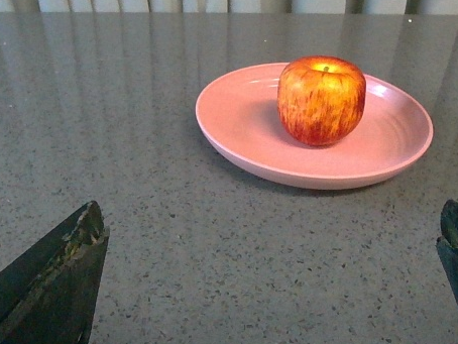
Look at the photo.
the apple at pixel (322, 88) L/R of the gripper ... Right
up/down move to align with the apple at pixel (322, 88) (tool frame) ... 5.5 centimeters down
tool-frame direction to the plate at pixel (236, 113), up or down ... Down
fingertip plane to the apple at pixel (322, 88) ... 18.7 centimeters
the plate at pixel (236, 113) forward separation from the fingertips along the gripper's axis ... 24.9 centimeters
